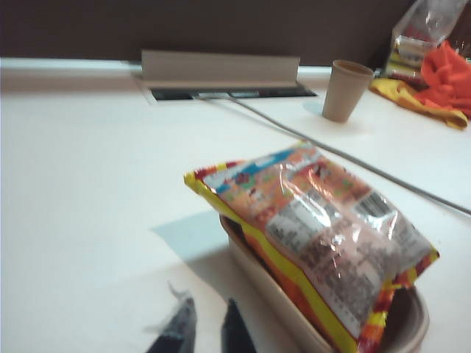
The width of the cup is 62 mm.
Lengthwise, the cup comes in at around 116 mm.
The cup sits 597 mm from the camera.
